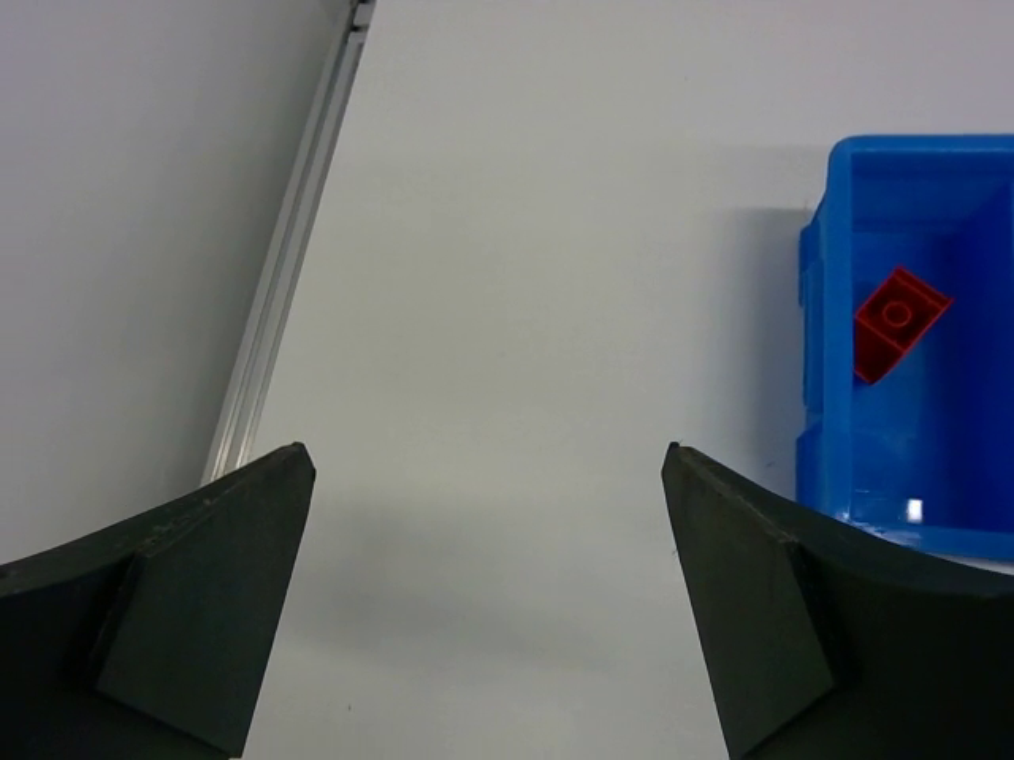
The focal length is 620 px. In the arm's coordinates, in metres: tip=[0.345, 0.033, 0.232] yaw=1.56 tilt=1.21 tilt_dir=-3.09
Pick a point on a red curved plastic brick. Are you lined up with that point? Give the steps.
Red curved plastic brick: at (903, 307)
Going straight down, the gripper lands at: (569, 538)
Offset right in the image ≈ 0.181 m
Offset up in the image ≈ 0.105 m
Image right, in the arm's axes = (cos(yaw), sin(yaw)) = (cos(1.56), sin(1.56)) = (0.011, 1.000)
Image up, in the arm's axes = (-sin(yaw), cos(yaw)) = (-1.000, 0.011)
Move = offset right × image right + offset up × image up = 0.181 × (0.011, 1.000) + 0.105 × (-1.000, 0.011) = (-0.103, 0.182) m
Goal = tip + move = (0.345, 0.033) + (-0.103, 0.182) = (0.242, 0.215) m
Distance to move = √((-0.103)² + 0.182²) = 0.209 m
Lined up (within 0.02 m)? 0.209 ≥ 0.02, so no
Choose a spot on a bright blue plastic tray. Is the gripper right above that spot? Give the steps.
Bright blue plastic tray: at (907, 455)
Going straight down, the gripper lands at: (569, 538)
Offset right in the image ≈ 0.186 m
Offset up in the image ≈ 0.037 m
Image right, in the arm's axes = (cos(yaw), sin(yaw)) = (cos(1.56), sin(1.56)) = (0.011, 1.000)
Image up, in the arm's axes = (-sin(yaw), cos(yaw)) = (-1.000, 0.011)
Move = offset right × image right + offset up × image up = 0.186 × (0.011, 1.000) + 0.037 × (-1.000, 0.011) = (-0.035, 0.186) m
Goal = tip + move = (0.345, 0.033) + (-0.035, 0.186) = (0.310, 0.219) m
Distance to move = √((-0.035)² + 0.186²) = 0.189 m
Lined up (within 0.02 m)? 0.189 ≥ 0.02, so no
